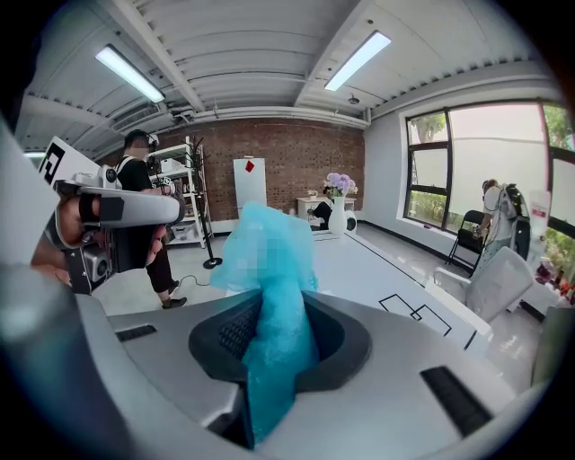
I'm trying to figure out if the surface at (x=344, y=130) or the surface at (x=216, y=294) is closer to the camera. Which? the surface at (x=216, y=294)
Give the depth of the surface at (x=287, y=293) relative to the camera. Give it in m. 0.08 m
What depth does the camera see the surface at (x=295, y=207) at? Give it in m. 3.17 m
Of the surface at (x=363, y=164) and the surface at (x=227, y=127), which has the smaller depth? the surface at (x=227, y=127)
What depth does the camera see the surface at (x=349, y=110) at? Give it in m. 2.56 m
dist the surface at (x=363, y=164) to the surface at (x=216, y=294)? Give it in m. 4.15 m
